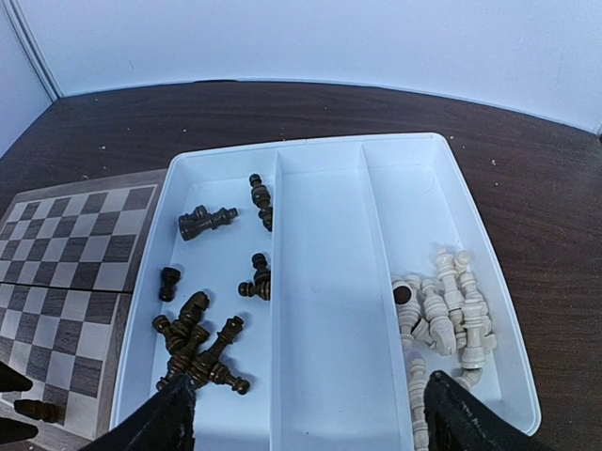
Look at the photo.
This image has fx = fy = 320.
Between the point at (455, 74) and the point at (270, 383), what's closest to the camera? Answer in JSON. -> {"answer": "point at (270, 383)"}
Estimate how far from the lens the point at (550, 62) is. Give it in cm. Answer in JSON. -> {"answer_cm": 32.6}
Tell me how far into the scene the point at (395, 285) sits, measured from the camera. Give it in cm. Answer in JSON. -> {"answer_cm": 21.6}
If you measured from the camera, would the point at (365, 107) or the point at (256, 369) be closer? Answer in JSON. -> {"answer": "point at (256, 369)"}
